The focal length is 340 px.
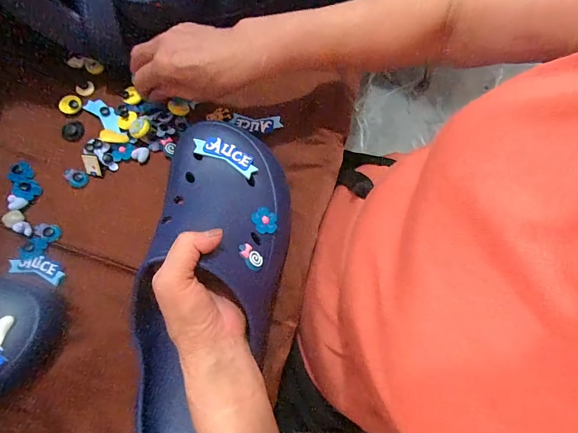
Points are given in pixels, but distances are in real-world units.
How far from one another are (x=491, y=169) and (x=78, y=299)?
14.60 inches

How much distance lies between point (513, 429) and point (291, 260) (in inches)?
9.21

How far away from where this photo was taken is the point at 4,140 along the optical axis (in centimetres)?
39.0

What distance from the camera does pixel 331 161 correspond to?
396 millimetres

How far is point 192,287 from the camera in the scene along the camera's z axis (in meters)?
0.237

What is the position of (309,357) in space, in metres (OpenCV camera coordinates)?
(0.023, 0.159, 0.385)

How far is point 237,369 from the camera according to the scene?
0.825 ft

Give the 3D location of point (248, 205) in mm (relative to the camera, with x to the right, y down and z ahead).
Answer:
(-37, -11, 314)

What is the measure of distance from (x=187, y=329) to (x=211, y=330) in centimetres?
1.7

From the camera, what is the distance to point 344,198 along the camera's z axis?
39.4cm

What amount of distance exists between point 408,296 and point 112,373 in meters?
0.283

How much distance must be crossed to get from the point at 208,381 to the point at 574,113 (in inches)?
10.71

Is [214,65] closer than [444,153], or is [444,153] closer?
[444,153]

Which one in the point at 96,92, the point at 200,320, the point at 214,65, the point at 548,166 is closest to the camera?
the point at 548,166

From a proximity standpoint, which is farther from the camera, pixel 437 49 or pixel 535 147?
pixel 437 49

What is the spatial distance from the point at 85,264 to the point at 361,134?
3.225ft

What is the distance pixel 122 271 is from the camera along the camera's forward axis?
0.348 m

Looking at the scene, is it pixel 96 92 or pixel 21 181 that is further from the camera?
pixel 96 92

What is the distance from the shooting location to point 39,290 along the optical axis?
33.8cm

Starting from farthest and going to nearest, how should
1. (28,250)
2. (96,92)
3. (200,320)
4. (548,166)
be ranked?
(96,92), (28,250), (200,320), (548,166)

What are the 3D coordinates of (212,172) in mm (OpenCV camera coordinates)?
(-72, -41, 319)

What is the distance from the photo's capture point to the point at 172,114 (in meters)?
0.406

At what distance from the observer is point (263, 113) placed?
415mm
